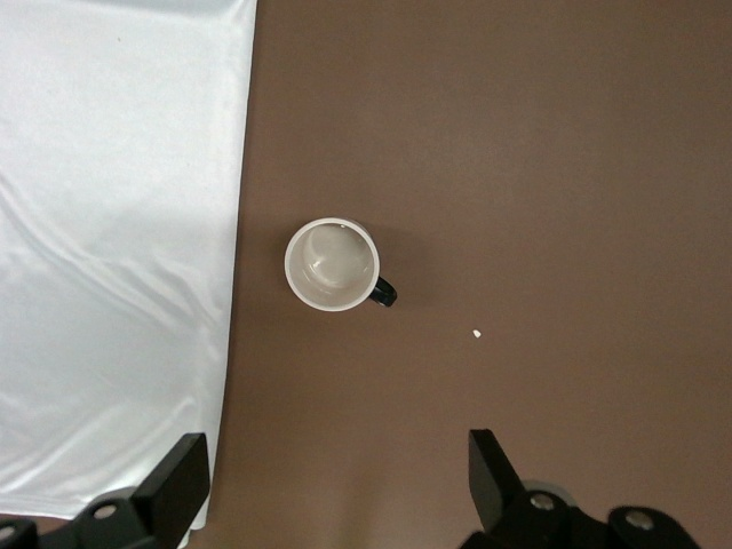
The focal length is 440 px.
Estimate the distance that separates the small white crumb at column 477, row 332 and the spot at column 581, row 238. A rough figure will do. 16 cm
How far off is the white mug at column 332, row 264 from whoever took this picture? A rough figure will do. 53 cm
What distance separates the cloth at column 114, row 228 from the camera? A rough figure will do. 52 cm
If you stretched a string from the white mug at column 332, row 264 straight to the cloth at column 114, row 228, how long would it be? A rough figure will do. 26 cm
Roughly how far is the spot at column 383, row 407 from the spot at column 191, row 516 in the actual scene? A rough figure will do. 44 cm
